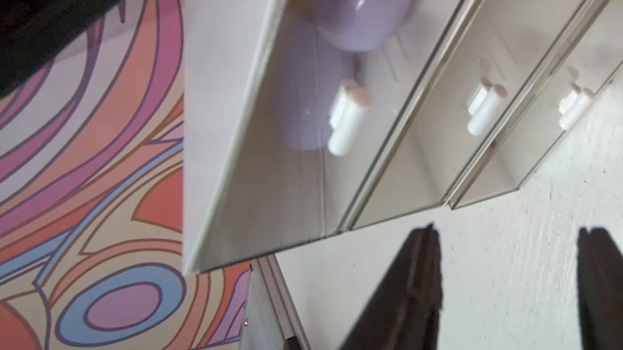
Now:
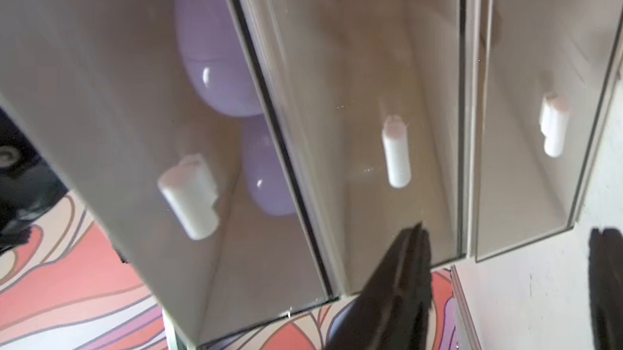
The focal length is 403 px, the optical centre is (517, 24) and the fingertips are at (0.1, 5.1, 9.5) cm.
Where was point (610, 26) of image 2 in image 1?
[620, 48]
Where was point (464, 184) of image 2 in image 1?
[482, 146]
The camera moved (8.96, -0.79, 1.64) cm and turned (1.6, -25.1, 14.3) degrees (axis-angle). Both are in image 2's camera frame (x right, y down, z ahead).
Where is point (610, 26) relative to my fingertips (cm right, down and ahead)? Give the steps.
Match in image 1: (620, 48)
Lens distortion: small
Corrected for the turn = (620, 48) rotated by (-1.6, 25.1, -14.3) degrees = (852, 8)
Shift in x = 852 - 610 = 242 px
Pixels from centre = 852 - 517 = 335 px
Depth = (focal length * move right - pixels from centre * move ahead) / shift = (403 * 8.96 - 335 * 1.64) / 242 = (3610.88 - 549.4) / 242 = 3061.48 / 242 = 12.7 cm
Right of the camera = (x - centre x) * depth / focal length = (610 - 517) * 12.7 / 403 = 2.9 cm
Down from the camera = (y - centre y) * depth / focal length = (26 - 24) * 12.7 / 403 = 0.1 cm
From the fingertips = (right, down, depth) - fingertips = (2.9, 0.1, 12.7) - (0.1, 5.1, 9.5) = (2.8, -5.0, 3.2) cm
Between the fingers? no
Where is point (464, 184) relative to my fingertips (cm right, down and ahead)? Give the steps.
Match in image 1: (482, 146)
Lens distortion: small
Corrected for the turn = (482, 146) rotated by (-1.6, 25.1, -14.3) degrees = (700, 150)
Shift in x = 700 - 464 = 236 px
Pixels from centre = 700 - 517 = 183 px
Depth = (focal length * move right - pixels from centre * move ahead) / shift = (403 * 8.96 - 183 * 1.64) / 236 = (3610.88 - 300.12) / 236 = 3310.76 / 236 = 14.0 cm
Right of the camera ~ -1.9 cm
Down from the camera ~ 5.2 cm
From the fingertips = (right, down, depth) - fingertips = (-1.9, 5.2, 14.0) - (0.1, 5.1, 9.5) = (-2.0, 0.1, 4.5) cm
Between the fingers? no
